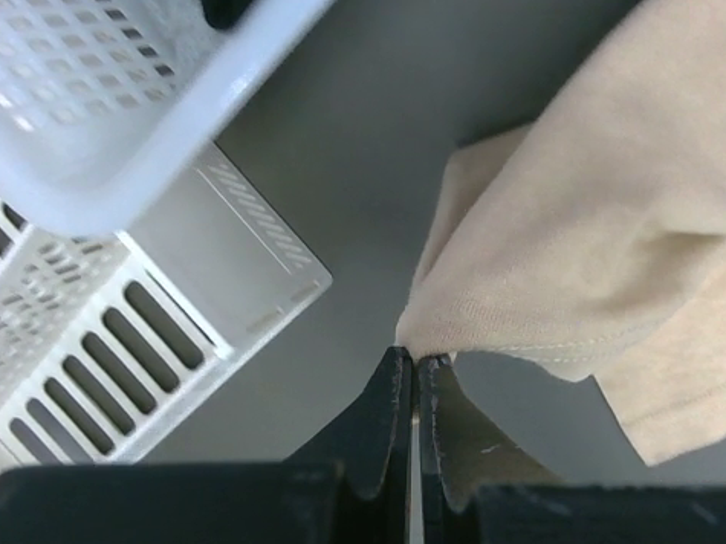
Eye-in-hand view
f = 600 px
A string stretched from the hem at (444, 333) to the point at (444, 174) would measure 4.9 in.
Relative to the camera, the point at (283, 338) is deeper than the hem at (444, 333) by 6.3 in.
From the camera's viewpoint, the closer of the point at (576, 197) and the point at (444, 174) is the point at (576, 197).
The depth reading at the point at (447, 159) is 9.9 in.
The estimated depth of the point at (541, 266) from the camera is 6.7 in.
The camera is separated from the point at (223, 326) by 8.3 in.
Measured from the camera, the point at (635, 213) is 7.5 in away.
